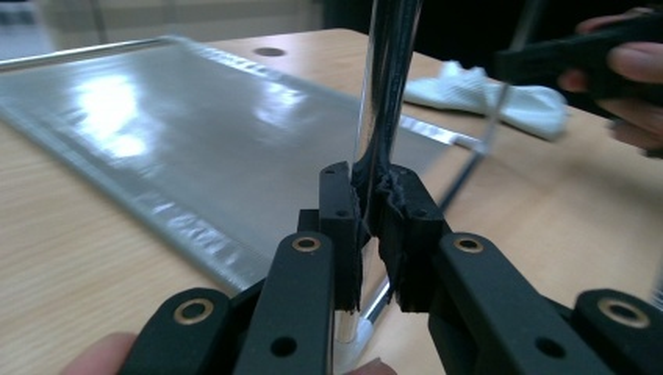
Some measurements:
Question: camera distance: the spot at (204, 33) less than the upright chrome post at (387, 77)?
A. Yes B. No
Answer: B.

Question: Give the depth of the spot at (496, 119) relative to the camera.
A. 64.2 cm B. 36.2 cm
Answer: B.

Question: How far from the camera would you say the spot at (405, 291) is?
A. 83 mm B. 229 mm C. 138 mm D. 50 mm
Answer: A.

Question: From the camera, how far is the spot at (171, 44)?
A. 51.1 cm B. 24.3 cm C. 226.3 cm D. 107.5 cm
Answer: A.

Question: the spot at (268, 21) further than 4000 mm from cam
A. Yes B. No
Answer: B.

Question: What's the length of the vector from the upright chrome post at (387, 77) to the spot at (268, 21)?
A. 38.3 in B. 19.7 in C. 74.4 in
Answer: C.

